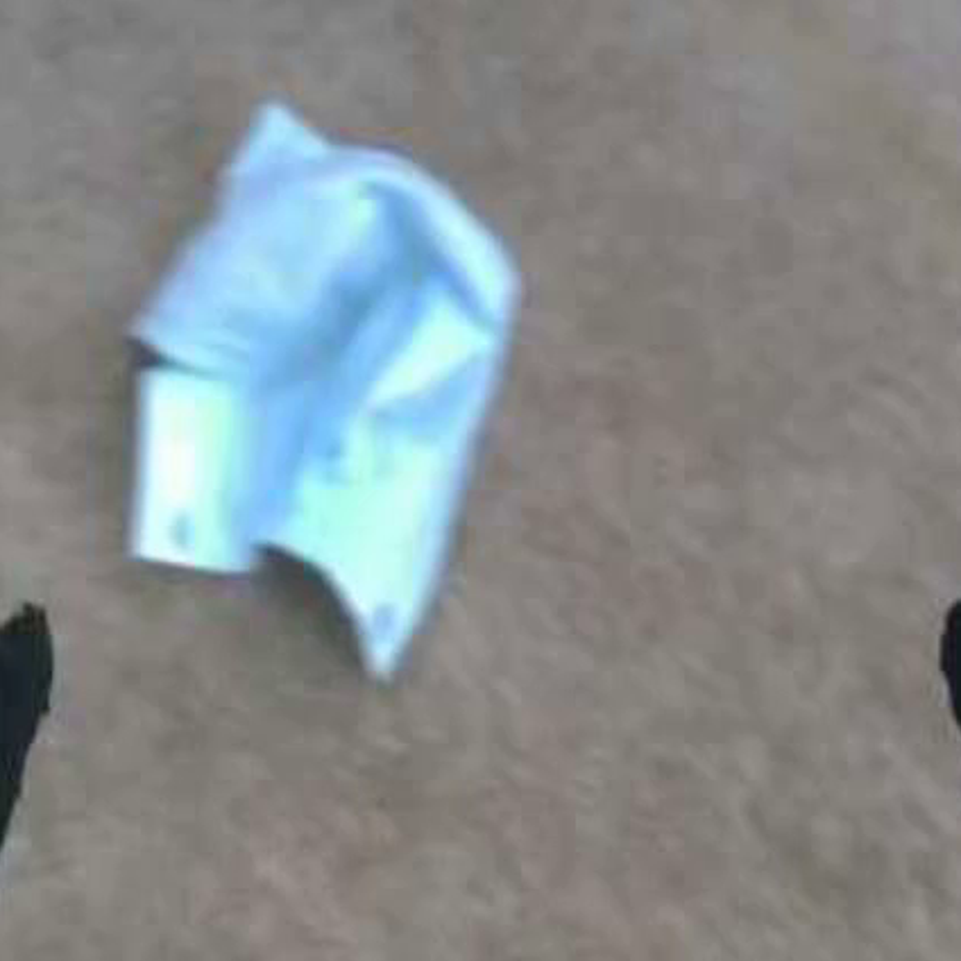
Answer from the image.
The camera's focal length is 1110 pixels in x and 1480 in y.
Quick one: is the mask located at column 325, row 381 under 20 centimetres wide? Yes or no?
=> Yes.
